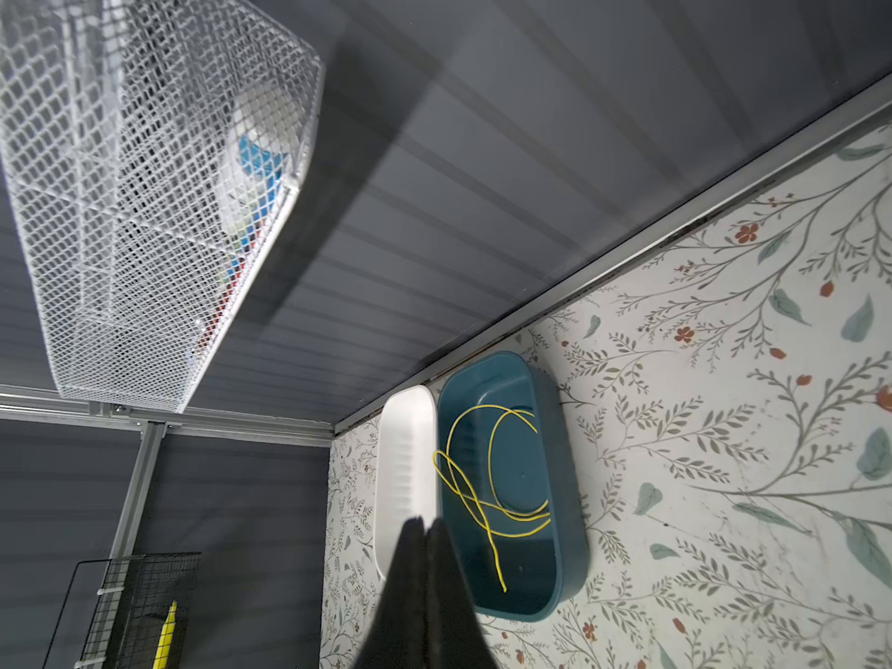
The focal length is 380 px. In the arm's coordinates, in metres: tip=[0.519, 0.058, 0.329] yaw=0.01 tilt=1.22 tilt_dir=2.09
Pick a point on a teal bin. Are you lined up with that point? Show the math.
Teal bin: at (544, 561)
Where the gripper would land, going straight down: (784, 538)
Gap right in the picture ≈ -0.209 m
Gap up in the picture ≈ -0.017 m
Picture right, in the arm's axes = (cos(yaw), sin(yaw)) = (cos(0.01), sin(0.01)) = (1.000, 0.010)
Picture up, in the arm's axes = (-sin(yaw), cos(yaw)) = (-0.010, 1.000)
Move = gap right * picture right + gap up * picture up = -0.209 * (1.000, 0.010) + (-0.017) * (-0.010, 1.000) = (-0.209, -0.019) m
Target = tip + move = (0.519, 0.058) + (-0.209, -0.019) = (0.310, 0.039) m
Length of the move = sqrt((-0.209)^2 + (-0.019)^2) = 0.210 m
Lined up (within 0.02 m)? 0.210 >= 0.02, so no
